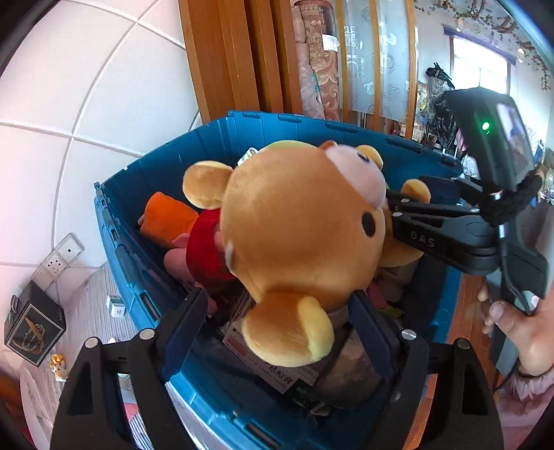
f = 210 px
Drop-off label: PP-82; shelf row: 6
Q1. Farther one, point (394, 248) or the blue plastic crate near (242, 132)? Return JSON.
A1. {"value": "blue plastic crate near (242, 132)"}

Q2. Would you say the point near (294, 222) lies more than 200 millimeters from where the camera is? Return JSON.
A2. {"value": false}

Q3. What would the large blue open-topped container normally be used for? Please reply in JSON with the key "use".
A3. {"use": "storing or carrying things"}

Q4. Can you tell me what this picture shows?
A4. A black gripper reaches toward a blue container full of plush toys, with a hand holding a black device on the right.

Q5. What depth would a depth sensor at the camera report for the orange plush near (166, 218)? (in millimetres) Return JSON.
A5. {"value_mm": 315}

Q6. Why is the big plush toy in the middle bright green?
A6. It isn't green; it's tan.

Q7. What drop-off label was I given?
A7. The drop-off label is PP-82.

